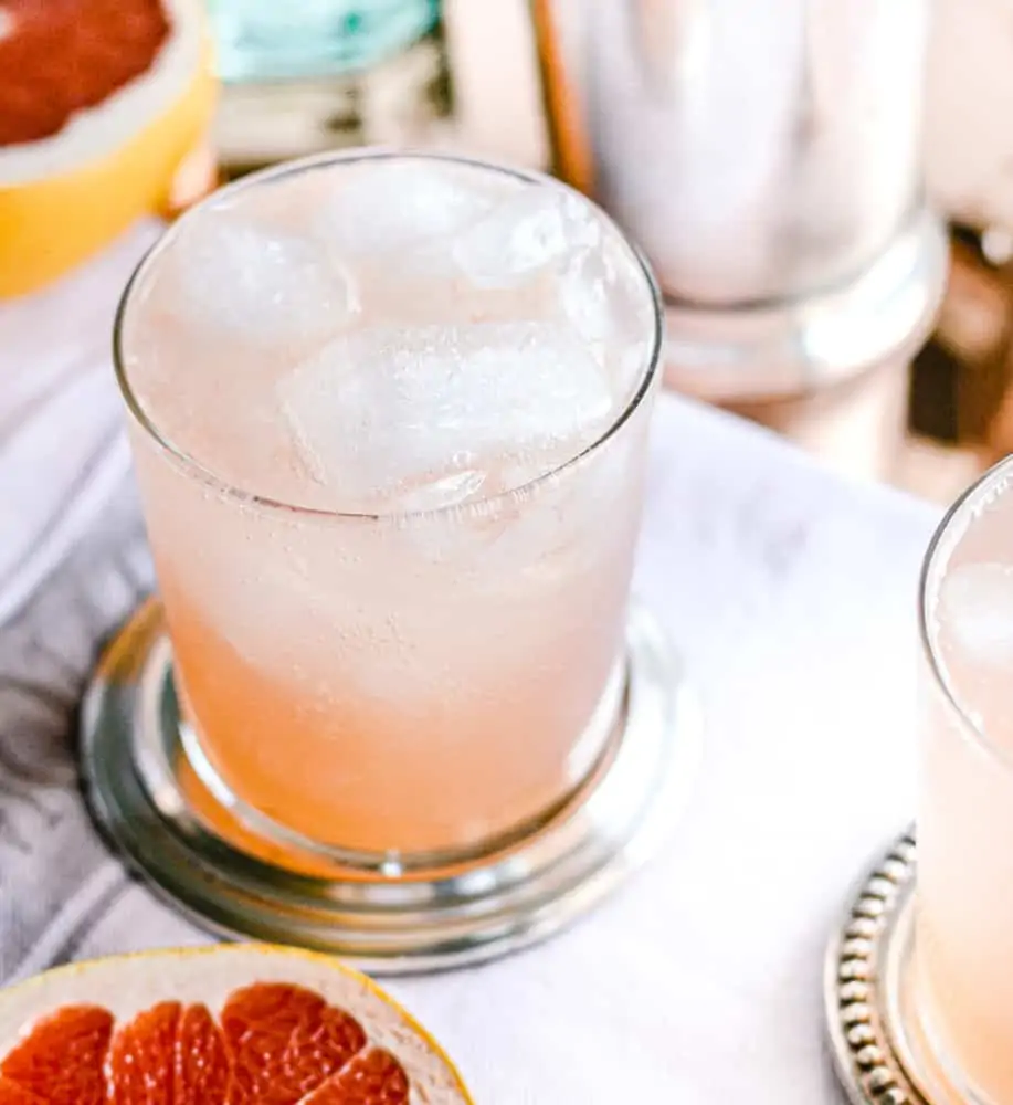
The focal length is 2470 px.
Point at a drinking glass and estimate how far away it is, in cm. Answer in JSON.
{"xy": [408, 582], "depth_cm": 35.4}
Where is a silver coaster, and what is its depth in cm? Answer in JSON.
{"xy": [378, 901], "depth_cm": 39.8}
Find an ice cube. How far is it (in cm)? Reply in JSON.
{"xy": [441, 411], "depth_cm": 35.9}
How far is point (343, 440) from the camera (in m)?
0.355
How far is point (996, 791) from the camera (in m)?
0.320
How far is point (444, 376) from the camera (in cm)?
36.3
